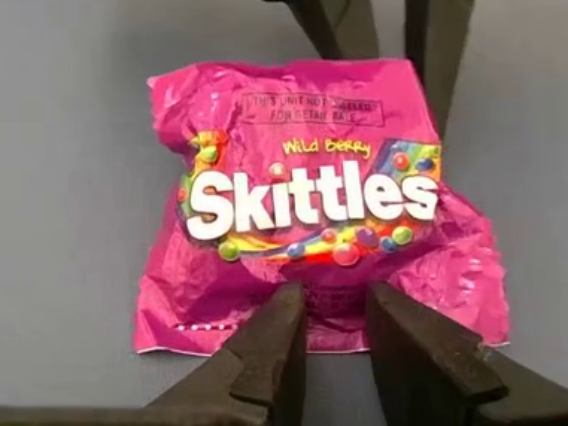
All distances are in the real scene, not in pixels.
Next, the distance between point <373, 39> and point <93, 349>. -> 10.1 centimetres
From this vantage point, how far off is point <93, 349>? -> 10.3 centimetres
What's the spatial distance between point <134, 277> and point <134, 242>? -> 1.0 centimetres
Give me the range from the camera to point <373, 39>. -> 12.7 centimetres
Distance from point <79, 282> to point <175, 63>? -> 8.8 centimetres
